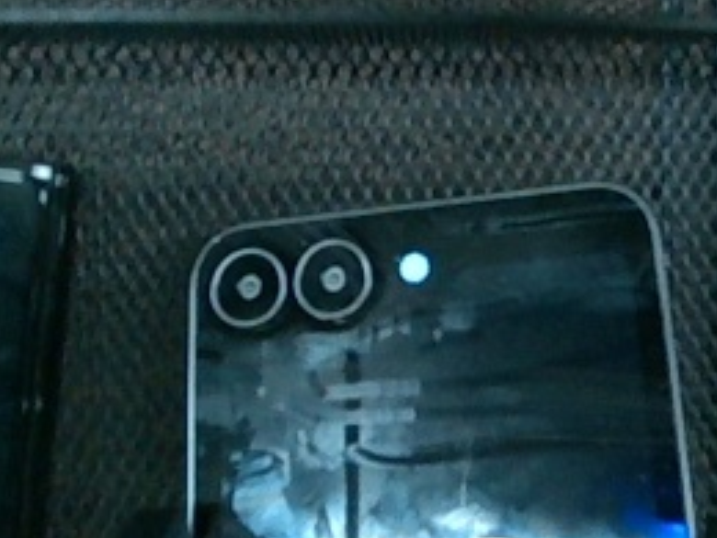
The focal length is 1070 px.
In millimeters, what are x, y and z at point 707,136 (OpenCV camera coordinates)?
(67, -25, 197)

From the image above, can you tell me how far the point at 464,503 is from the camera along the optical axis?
0.518ft

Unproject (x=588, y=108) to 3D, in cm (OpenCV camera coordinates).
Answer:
(4.2, -2.9, 19.0)

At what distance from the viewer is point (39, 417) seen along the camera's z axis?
0.582 feet

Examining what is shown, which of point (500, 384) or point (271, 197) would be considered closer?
point (500, 384)

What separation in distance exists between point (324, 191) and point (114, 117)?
3.8cm

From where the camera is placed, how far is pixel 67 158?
18.8 cm

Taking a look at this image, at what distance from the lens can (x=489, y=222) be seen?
165 millimetres

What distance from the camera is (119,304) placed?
196mm

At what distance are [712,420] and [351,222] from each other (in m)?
0.121

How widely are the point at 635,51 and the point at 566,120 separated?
0.022m

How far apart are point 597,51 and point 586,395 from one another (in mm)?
59

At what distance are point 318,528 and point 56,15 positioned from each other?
0.262 feet

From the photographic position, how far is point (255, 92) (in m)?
0.186

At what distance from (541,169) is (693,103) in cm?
3.1

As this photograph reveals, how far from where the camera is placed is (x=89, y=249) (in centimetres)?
19.4

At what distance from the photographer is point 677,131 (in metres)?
0.195

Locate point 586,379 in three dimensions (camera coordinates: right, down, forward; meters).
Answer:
(0.034, 0.016, 0.159)

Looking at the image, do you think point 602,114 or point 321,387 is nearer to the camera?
point 321,387

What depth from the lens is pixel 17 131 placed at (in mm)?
185
